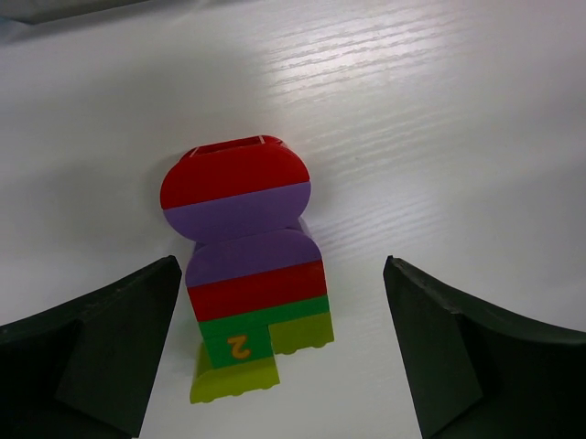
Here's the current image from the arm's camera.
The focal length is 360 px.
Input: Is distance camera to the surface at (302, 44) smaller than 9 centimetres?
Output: no
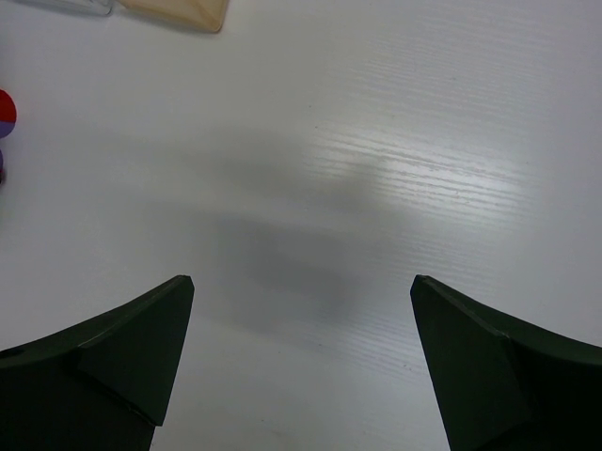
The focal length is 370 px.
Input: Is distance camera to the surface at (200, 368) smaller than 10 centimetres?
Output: no
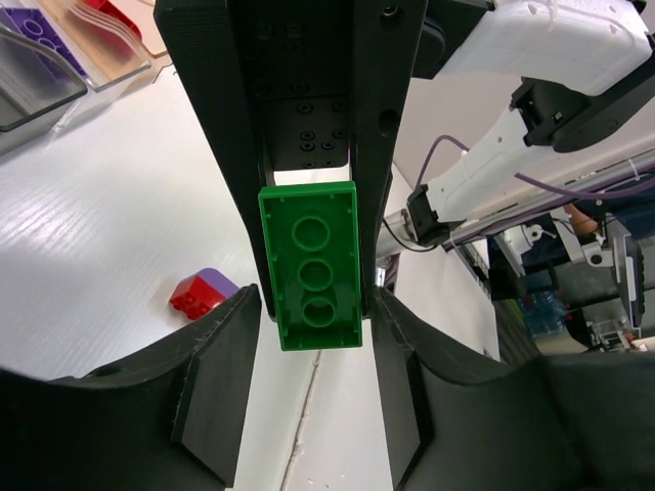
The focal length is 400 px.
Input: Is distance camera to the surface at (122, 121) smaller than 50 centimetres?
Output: yes
